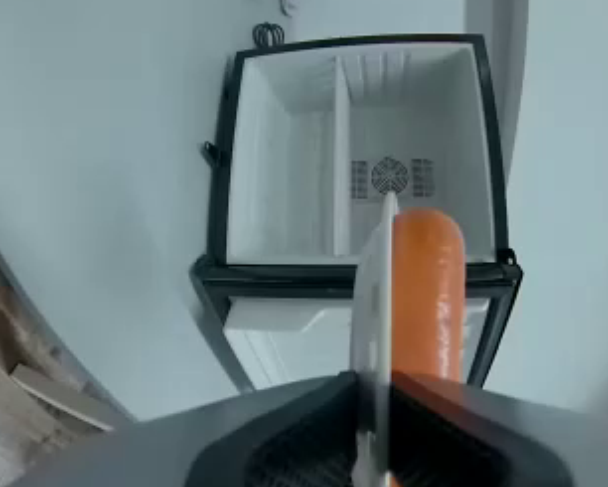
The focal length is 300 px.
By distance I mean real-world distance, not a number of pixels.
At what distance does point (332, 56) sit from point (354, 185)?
0.275 meters

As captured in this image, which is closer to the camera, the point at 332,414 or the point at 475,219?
the point at 332,414

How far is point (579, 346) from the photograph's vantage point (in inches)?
44.13

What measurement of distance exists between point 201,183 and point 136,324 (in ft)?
0.782

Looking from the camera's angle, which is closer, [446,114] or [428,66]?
[428,66]

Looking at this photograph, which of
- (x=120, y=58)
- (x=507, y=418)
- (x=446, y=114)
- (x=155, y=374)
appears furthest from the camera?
(x=446, y=114)

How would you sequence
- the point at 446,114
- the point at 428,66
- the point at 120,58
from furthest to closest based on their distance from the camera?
the point at 446,114
the point at 428,66
the point at 120,58

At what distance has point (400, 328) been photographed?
11.9 centimetres

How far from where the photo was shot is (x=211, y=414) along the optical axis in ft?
0.262

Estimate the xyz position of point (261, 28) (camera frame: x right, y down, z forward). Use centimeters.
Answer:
(-12.0, -50.5, 62.4)

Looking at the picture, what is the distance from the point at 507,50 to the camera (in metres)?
0.718

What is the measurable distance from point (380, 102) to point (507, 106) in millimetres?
516

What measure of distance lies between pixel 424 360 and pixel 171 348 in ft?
1.292

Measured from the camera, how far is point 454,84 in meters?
0.496

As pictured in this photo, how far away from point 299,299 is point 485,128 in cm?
38.7

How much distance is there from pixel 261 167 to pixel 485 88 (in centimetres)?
43.5

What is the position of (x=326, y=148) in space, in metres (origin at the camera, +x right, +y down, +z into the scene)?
(0.048, -0.218, 0.664)

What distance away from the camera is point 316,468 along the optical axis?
0.284ft

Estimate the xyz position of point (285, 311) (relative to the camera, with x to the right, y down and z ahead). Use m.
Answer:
(-0.027, 0.092, 0.408)

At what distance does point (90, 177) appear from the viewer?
0.985ft

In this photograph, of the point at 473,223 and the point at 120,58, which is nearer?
the point at 120,58

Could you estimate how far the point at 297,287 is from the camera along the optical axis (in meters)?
0.401

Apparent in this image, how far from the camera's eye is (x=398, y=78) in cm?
52.0
